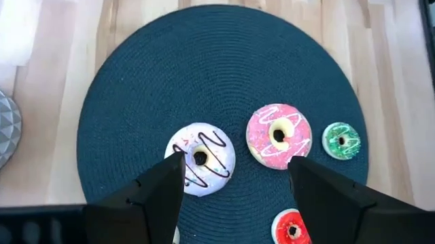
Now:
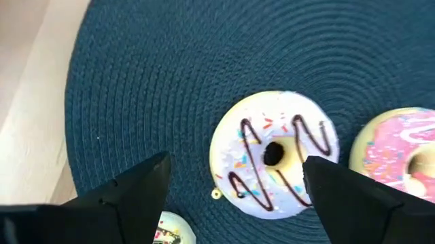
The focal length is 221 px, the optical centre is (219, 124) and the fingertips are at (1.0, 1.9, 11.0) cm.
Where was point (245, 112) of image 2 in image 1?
[173, 141]
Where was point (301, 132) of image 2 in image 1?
[205, 140]
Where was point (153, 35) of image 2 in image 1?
[117, 122]
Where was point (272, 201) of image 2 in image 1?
[205, 181]
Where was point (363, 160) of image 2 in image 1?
[248, 142]
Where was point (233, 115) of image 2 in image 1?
[168, 145]
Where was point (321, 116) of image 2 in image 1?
[212, 128]
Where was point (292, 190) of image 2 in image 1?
[213, 171]
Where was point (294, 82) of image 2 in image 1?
[200, 117]
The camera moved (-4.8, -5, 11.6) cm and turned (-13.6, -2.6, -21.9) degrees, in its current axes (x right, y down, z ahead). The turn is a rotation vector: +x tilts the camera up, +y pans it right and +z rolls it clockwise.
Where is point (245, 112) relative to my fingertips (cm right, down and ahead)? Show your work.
Same point in image 1: (173, 141)
Lens distortion: small
Without the rotation = (173, 141) rotated by (13.6, 2.6, 21.9) degrees = (189, 73)
Disparity in x = 189 − 245 = -56 px
Pixels from centre = 189 − 219 = -30 px
Depth = (focal length × move right − pixels from centre × move ahead) ÷ disparity = (221 × (-4.8) − (-30) × 11.6) ÷ (-56) = (-1060.8 − (-348)) ÷ (-56) = -712.8 ÷ (-56) = 12.7 cm
Right of the camera = (x − centre x) × depth ÷ focal length = (245 − 219) × 12.7 ÷ 221 = 1.5 cm
Down from the camera = (y − centre y) × depth ÷ focal length = (112 − 124) × 12.7 ÷ 221 = -0.7 cm
From the fingertips = (right, down, depth) − fingertips = (1.5, -0.7, 12.7) − (1.0, 1.9, 11.0) = (0.5, -2.6, 1.7) cm
Between the fingers? no
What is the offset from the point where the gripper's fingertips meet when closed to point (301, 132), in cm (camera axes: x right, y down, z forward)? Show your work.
Same point in image 1: (205, 140)
Lens distortion: small
Without the rotation = (205, 140) rotated by (13.6, 2.6, 21.9) degrees = (220, 84)
Disparity in x = 220 − 301 = -81 px
Pixels from centre = 220 − 219 = 1 px
Depth = (focal length × move right − pixels from centre × move ahead) ÷ disparity = (221 × (-4.8) − 1 × 11.6) ÷ (-81) = (-1060.8 − 11.6) ÷ (-81) = -1072.4 ÷ (-81) = 13.2 cm
Right of the camera = (x − centre x) × depth ÷ focal length = (301 − 219) × 13.2 ÷ 221 = 4.9 cm
Down from the camera = (y − centre y) × depth ÷ focal length = (132 − 124) × 13.2 ÷ 221 = 0.5 cm
From the fingertips = (right, down, depth) − fingertips = (4.9, 0.5, 13.2) − (1.0, 1.9, 11.0) = (3.9, -1.4, 2.2) cm
Between the fingers? no
